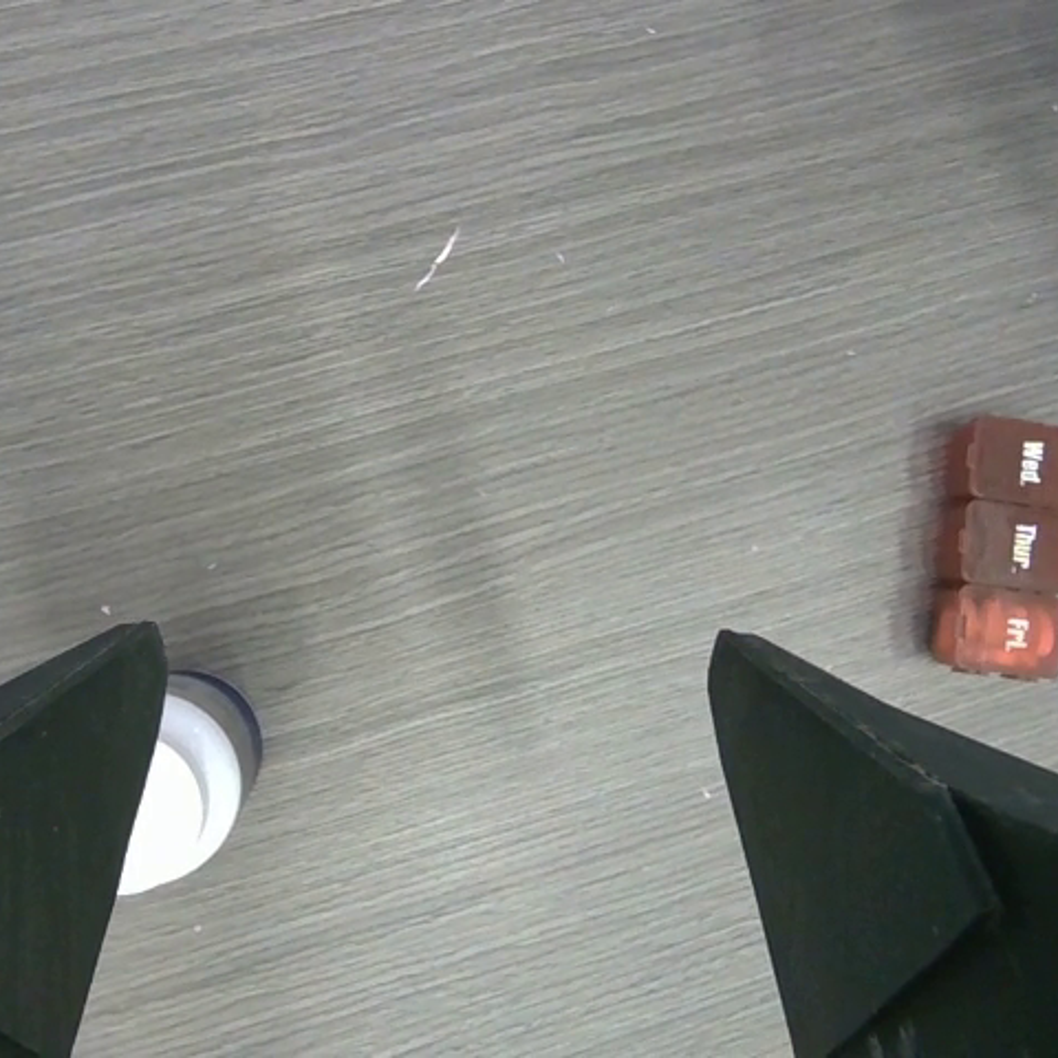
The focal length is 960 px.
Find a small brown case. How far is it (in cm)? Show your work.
Location: (1012, 457)
Edges: (1009, 501), (1019, 420)
Size in the image = √((1019 - 1009)² + (501 - 420)²) = 82 px
Real size ≈ 2.8 cm
Depth = focal length × real size / size in the image = 960 × 2.8 / 82 = 32.8 cm
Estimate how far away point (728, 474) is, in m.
0.330
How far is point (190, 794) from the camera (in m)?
0.227
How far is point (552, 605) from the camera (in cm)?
32.3
